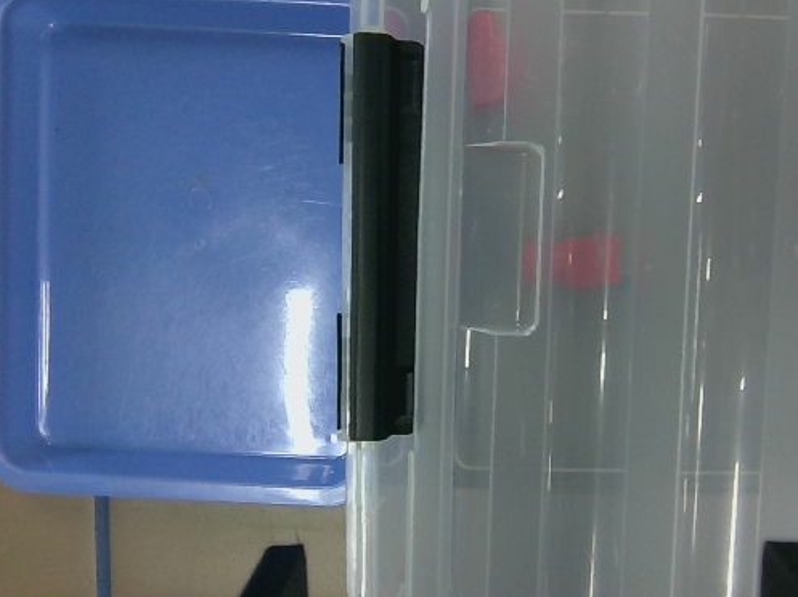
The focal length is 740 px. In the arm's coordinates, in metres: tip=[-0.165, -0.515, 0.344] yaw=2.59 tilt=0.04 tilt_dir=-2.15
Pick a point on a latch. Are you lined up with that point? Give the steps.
Latch: pixel (378, 233)
Going straight down, the gripper lands at: (499, 338)
Offset right in the picture ≈ -0.056 m
Offset up in the picture ≈ 0.070 m
Picture right, in the arm's axes = (cos(yaw), sin(yaw)) = (cos(2.59), sin(2.59)) = (-0.852, 0.524)
Picture up, in the arm's axes = (-sin(yaw), cos(yaw)) = (-0.524, -0.852)
Move = offset right × picture right + offset up × picture up = -0.056 × (-0.852, 0.524) + 0.070 × (-0.524, -0.852) = (0.011, -0.089) m
Target = tip + move = (-0.165, -0.515) + (0.011, -0.089) = (-0.154, -0.604) m
Length of the move = √(0.011² + (-0.089)²) = 0.090 m
Lined up (within 0.02 m)? 0.090 ≥ 0.02, so no
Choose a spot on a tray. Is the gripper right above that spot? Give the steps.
Tray: pixel (158, 233)
Going straight down, the gripper lands at: (499, 338)
Offset right in the picture ≈ -0.225 m
Offset up in the picture ≈ 0.072 m
Picture right, in the arm's axes = (cos(yaw), sin(yaw)) = (cos(2.59), sin(2.59)) = (-0.852, 0.524)
Picture up, in the arm's axes = (-sin(yaw), cos(yaw)) = (-0.524, -0.852)
Move = offset right × picture right + offset up × picture up = -0.225 × (-0.852, 0.524) + 0.072 × (-0.524, -0.852) = (0.154, -0.179) m
Target = tip + move = (-0.165, -0.515) + (0.154, -0.179) = (-0.011, -0.694) m
Length of the move = √(0.154² + (-0.179)²) = 0.236 m
Lined up (within 0.02 m)? 0.236 ≥ 0.02, so no
